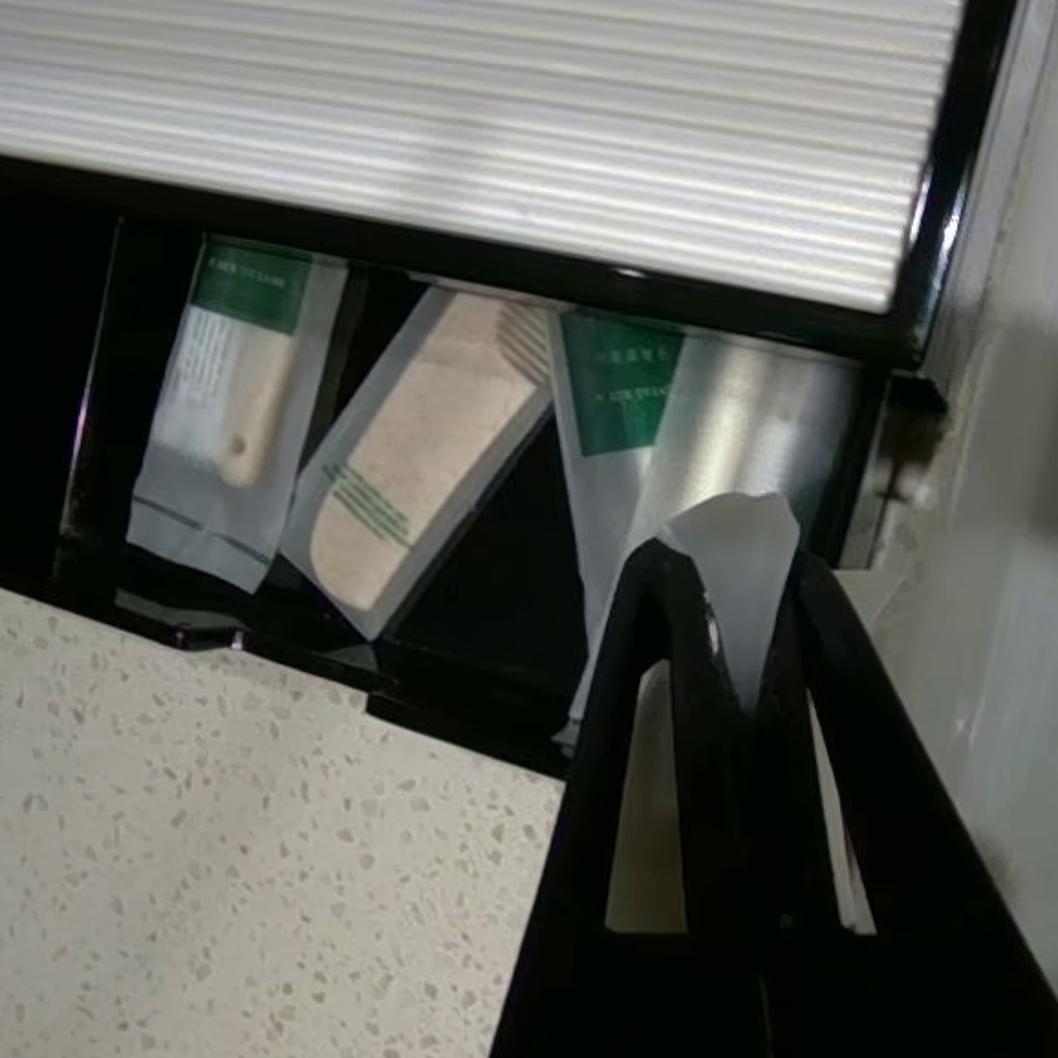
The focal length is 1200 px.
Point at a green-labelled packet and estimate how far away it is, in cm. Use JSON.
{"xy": [621, 356], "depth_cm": 23.0}
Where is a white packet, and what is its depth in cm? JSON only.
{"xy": [442, 416], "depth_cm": 26.3}
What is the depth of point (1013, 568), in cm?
35.7
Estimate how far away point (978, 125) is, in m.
0.180
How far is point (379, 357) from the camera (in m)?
0.266
